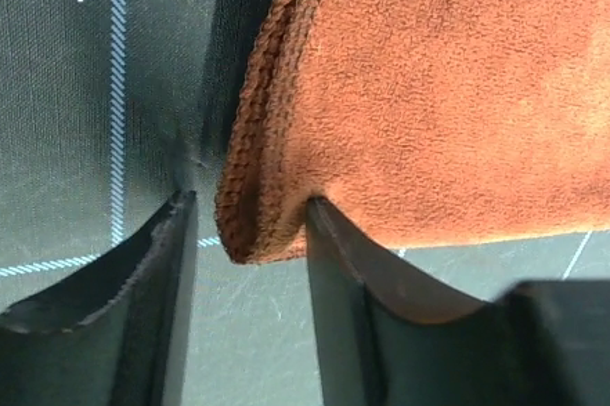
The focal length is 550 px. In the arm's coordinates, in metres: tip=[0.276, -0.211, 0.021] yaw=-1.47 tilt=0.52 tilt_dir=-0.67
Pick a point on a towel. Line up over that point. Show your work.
Towel: at (475, 71)
Spot straight below the gripper: (250, 208)
Gap right in the image ≈ 0.065 m
Gap up in the image ≈ 0.034 m
Image right, in the arm's axes = (cos(yaw), sin(yaw)) = (cos(-1.47), sin(-1.47)) = (0.101, -0.995)
Image up, in the arm's axes = (-sin(yaw), cos(yaw)) = (0.995, 0.101)
Move = gap right * image right + gap up * image up = 0.065 * (0.101, -0.995) + 0.034 * (0.995, 0.101) = (0.040, -0.061) m
Target = tip + move = (0.276, -0.211) + (0.040, -0.061) = (0.316, -0.272) m
Length of the move = sqrt(0.040^2 + (-0.061)^2) = 0.073 m
Lined up already (within 0.02 m)? 0.073 >= 0.02, so no
